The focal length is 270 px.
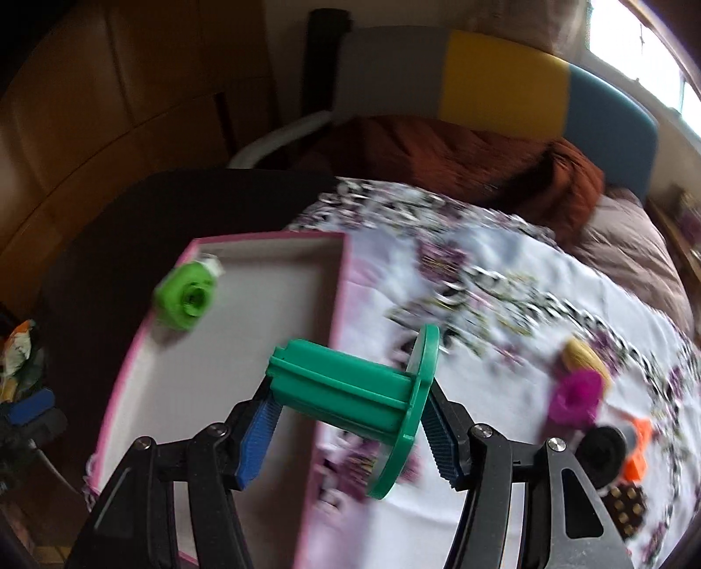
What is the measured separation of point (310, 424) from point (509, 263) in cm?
27.0

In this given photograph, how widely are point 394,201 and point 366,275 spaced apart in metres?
0.127

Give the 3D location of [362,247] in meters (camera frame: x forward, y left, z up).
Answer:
(0.289, -0.015, 0.064)

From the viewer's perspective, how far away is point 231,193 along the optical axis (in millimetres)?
401

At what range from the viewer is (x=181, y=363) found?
212 millimetres

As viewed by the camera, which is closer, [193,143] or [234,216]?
[234,216]

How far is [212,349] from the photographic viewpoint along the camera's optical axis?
0.220 metres

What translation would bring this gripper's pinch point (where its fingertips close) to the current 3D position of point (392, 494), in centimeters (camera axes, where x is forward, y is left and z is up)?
(1.7, -2.8, -8.9)

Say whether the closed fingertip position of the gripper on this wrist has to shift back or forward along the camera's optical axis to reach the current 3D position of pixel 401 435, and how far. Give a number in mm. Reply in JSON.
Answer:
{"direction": "back", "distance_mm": 53}

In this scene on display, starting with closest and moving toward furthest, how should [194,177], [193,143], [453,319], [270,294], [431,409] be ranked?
[431,409]
[453,319]
[270,294]
[194,177]
[193,143]

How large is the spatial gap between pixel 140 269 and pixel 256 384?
0.918 ft

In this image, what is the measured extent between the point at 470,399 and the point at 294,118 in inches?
56.84

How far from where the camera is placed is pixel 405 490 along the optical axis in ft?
0.486

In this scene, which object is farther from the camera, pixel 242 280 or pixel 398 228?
pixel 398 228

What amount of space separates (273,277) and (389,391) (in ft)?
0.683

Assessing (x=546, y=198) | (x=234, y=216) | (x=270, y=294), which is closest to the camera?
(x=270, y=294)

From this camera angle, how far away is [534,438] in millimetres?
161

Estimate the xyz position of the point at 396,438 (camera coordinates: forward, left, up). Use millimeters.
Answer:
(79, -15, -42)

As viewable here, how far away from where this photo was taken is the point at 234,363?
0.693ft

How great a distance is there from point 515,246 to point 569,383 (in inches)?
7.37

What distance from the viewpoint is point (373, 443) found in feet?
0.560

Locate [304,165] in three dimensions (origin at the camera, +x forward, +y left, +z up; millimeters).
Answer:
(662, 122, 389)

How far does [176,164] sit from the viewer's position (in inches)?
30.59

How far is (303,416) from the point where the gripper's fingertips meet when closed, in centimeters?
7.6

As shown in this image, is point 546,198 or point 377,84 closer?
point 546,198

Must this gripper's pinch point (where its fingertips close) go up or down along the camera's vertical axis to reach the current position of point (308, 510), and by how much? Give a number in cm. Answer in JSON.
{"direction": "down", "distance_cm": 7.9}

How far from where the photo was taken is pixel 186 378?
0.667ft
